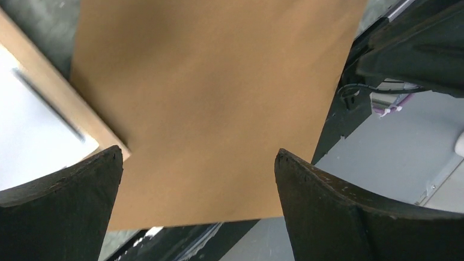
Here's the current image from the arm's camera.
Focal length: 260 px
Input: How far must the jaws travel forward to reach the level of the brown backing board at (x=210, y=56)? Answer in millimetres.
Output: 124 mm from the fingertips.
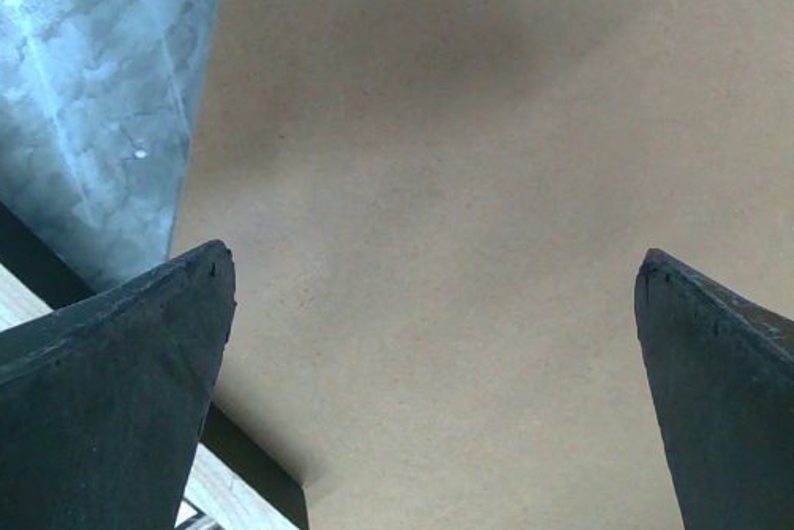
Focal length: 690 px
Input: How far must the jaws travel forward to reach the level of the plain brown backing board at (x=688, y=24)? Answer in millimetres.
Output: 88 mm from the fingertips.
